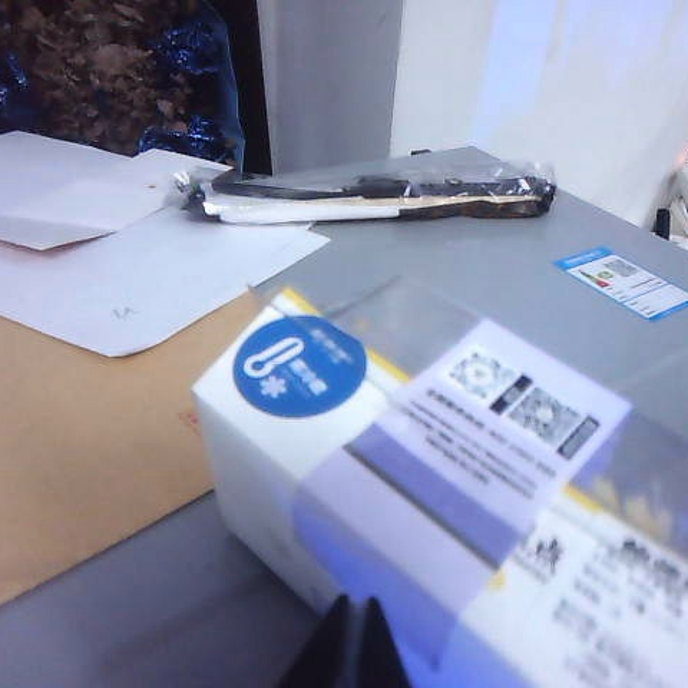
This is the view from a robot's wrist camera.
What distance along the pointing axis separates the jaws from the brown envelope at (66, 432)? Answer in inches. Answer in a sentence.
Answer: The fingertips would come level with the brown envelope at (66, 432) after a forward move of 4.0 in.
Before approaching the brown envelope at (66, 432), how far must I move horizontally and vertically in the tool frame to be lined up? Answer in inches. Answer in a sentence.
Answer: Aligning the claw with the brown envelope at (66, 432) in the gripper's own frame takes 4.1 in to the left and 1.8 in down.
